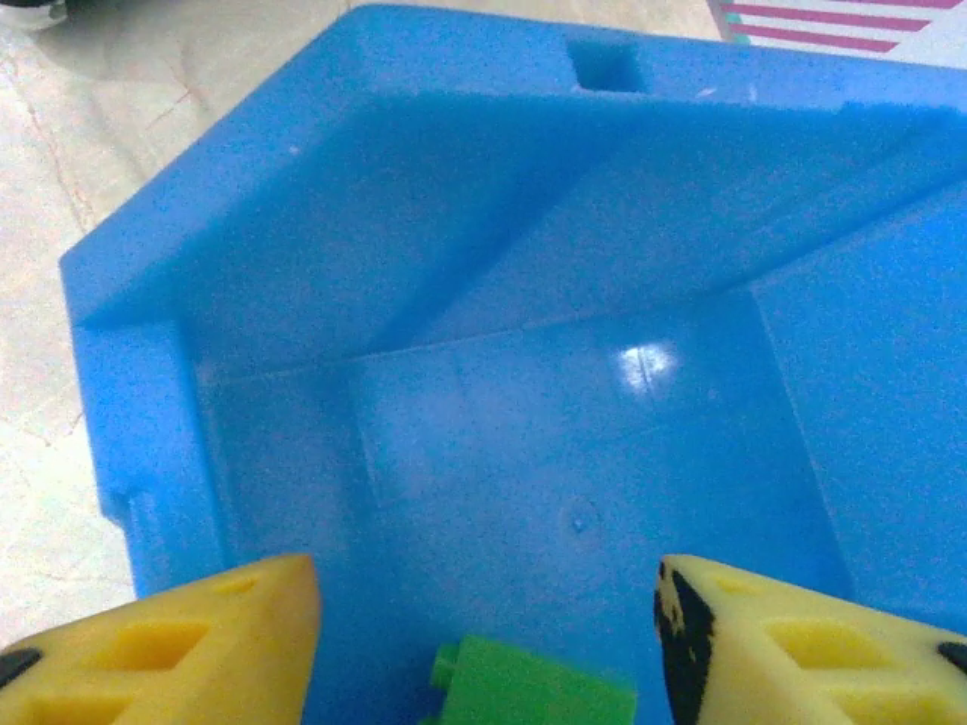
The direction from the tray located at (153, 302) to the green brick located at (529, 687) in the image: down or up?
Down.
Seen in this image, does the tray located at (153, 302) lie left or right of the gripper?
Left.
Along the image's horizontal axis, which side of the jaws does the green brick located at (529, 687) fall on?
Right.
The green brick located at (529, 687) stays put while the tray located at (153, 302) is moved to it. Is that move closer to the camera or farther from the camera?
Farther.
